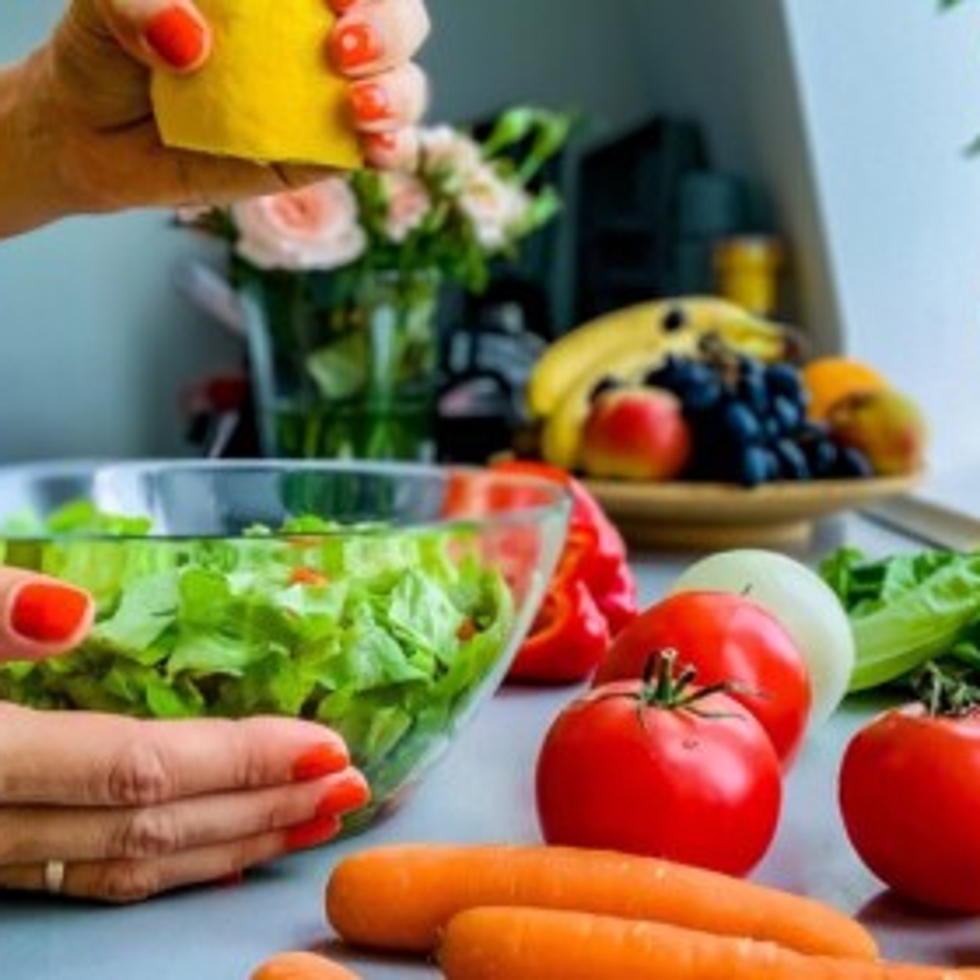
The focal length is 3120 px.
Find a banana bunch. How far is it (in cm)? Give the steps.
Position in the image: (631, 358)
Opposite edges: (530, 404), (743, 309)
Apparent size = sqrt((743 - 530)**2 + (404 - 309)**2) = 233 px
Real size ~ 14.5 cm
Distance from the camera = focal length * real size / apparent size = 3120 * 14.5 / 233 = 194.2 cm
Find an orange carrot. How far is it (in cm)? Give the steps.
Position in the image: (565, 880)
Opposite edges: (334, 880), (873, 943)
Apparent size = sqrt((873 - 334)**2 + (943 - 880)**2) = 543 px
Real size ~ 14.8 cm
Distance from the camera = focal length * real size / apparent size = 3120 * 14.8 / 543 = 85.0 cm
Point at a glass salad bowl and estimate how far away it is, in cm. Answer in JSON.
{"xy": [260, 586], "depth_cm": 89.7}
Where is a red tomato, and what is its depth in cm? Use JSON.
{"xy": [950, 796], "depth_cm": 87.6}
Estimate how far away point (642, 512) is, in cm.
160.5
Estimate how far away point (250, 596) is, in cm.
89.2
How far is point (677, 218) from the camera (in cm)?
243.0
